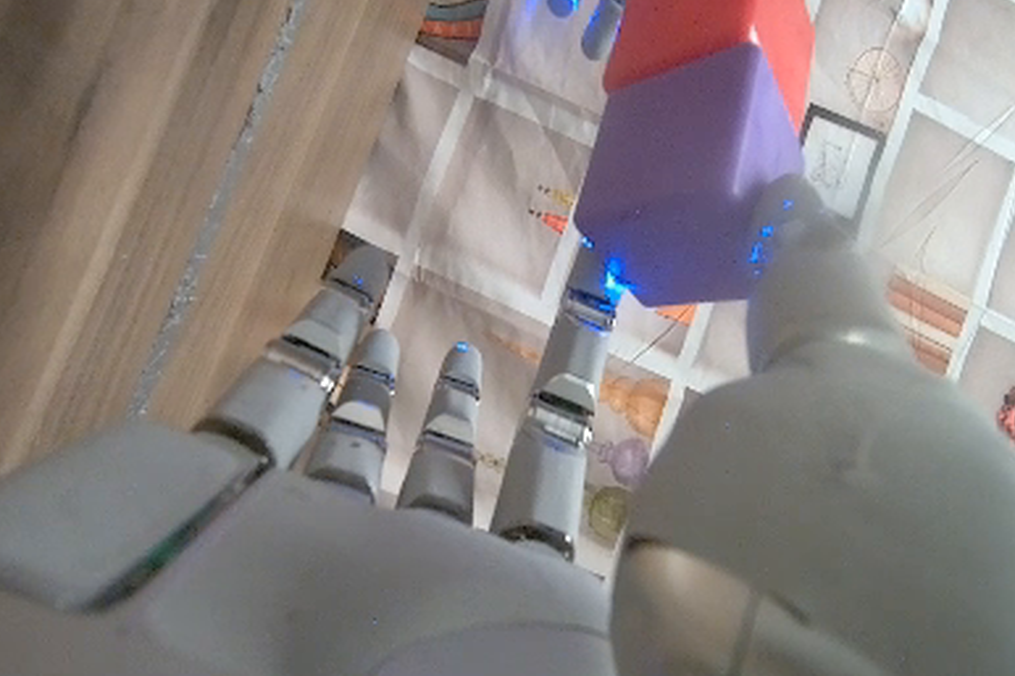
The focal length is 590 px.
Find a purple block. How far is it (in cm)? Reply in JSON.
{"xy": [695, 148], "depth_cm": 12.2}
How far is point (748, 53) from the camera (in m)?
0.123
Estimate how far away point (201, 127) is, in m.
0.277
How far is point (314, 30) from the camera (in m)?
0.355
